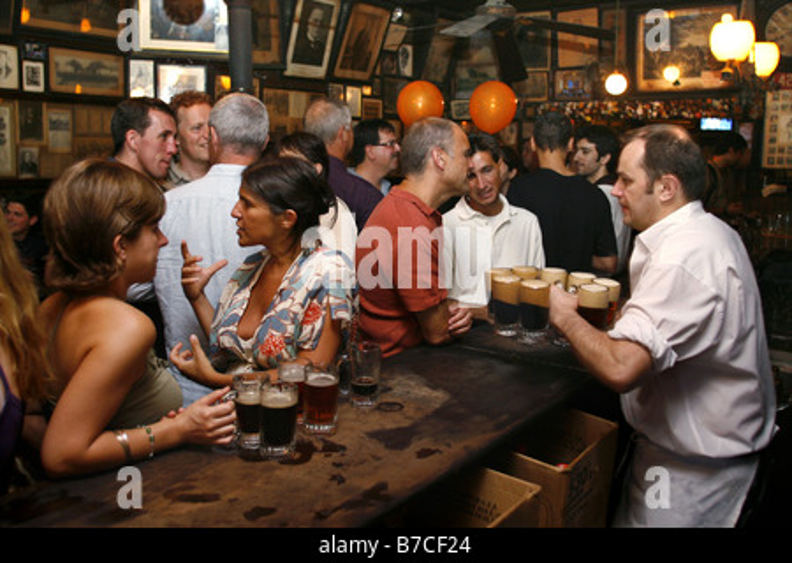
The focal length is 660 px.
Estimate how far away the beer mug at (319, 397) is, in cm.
176.1
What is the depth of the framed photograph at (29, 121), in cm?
491.0
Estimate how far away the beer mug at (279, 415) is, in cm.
161.2
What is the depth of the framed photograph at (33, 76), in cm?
492.2
